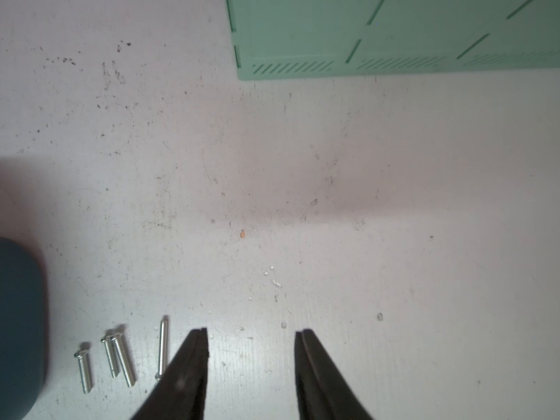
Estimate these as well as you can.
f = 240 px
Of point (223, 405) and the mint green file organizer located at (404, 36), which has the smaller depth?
The mint green file organizer located at (404, 36)
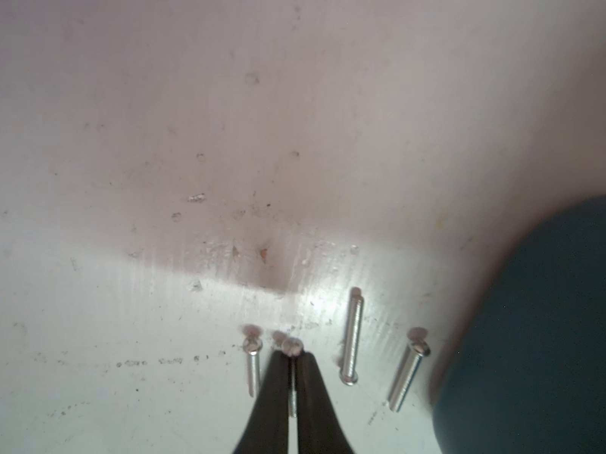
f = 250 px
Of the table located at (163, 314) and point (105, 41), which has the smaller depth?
Point (105, 41)
